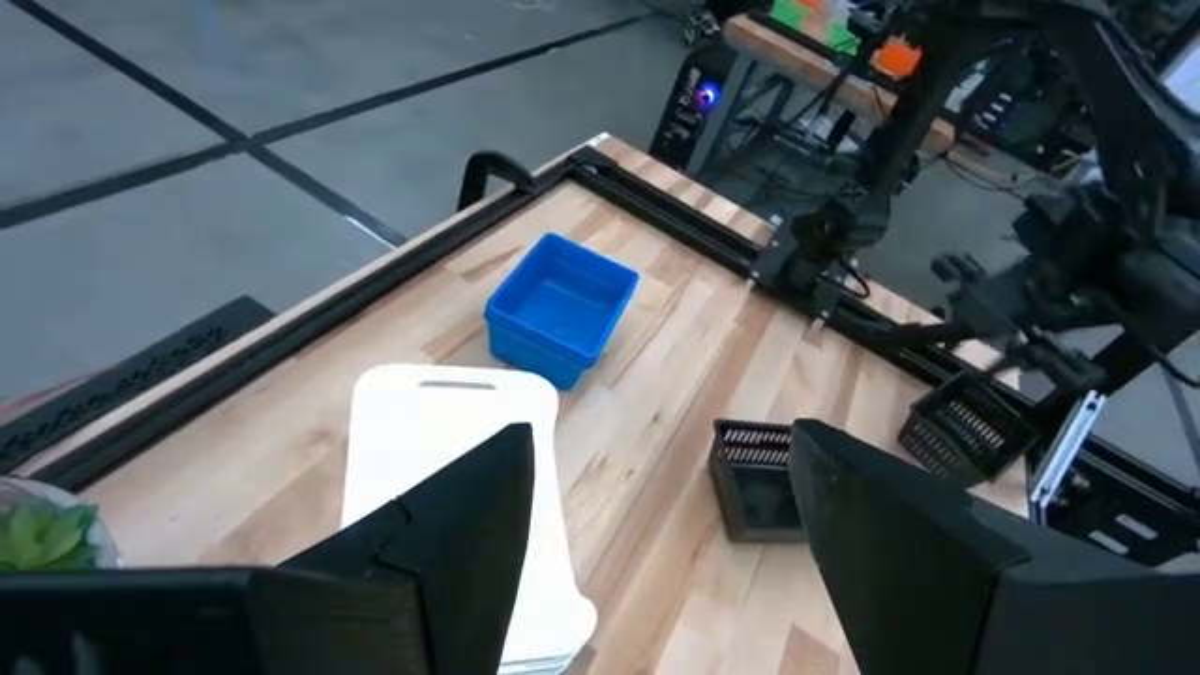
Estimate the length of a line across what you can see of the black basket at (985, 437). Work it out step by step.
Actual size ≈ 12.8 cm
Opposite edges: (927, 395), (1003, 471)
Size in the image = √((1003 − 927)² + (471 − 395)²) = 107 px
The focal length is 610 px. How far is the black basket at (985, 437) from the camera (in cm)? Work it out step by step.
Distance from the camera = focal length × actual size ÷ size in the image = 610 × 12.8 ÷ 107 = 73.0 cm
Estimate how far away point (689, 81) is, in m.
2.666
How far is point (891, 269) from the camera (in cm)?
274.0
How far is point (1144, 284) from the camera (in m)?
0.490
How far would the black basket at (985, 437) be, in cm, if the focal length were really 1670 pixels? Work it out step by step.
Distance from the camera = focal length × actual size ÷ size in the image = 1670 × 12.8 ÷ 107 = 199.8 cm
